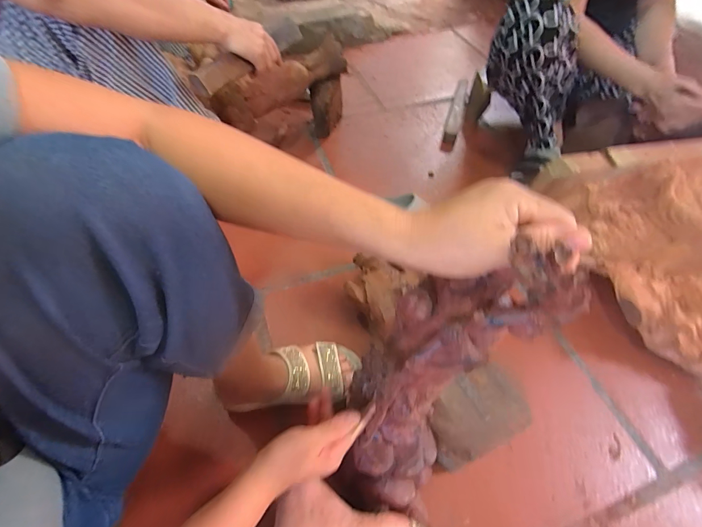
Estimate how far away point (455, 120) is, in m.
1.024
